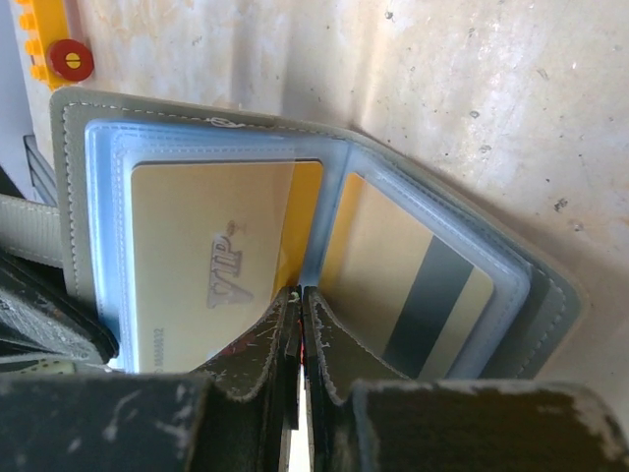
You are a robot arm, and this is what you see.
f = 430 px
### Camera-to-spot at pixel [110, 344] range? (in centimetres) Roughly is fine.
It's 14cm away.

### Calculate the distance from the spot at pixel [286, 228] to the spot at pixel [110, 344]. (in centimetres) Roughly is fine.
roughly 7cm

### Can you tell if the spot at pixel [259, 30] is more than 6cm away from the camera? True or false?
true

### Where along the depth axis is the spot at pixel [569, 30], counting from the camera? (in centimetres) Roughly is fine.
8cm from the camera.

### How far is the spot at pixel [58, 32] from where the picture was taken? (in centimetres) Roughly is fine.
About 29cm.

### Work out how far the spot at pixel [286, 228] is from the camera's viewpoint. (in centimetres) Roughly is fine.
Roughly 13cm from the viewpoint.

### Where along the depth axis is the spot at pixel [257, 308], counting from the camera? (in centimetres) Roughly is fine.
Maybe 14cm.

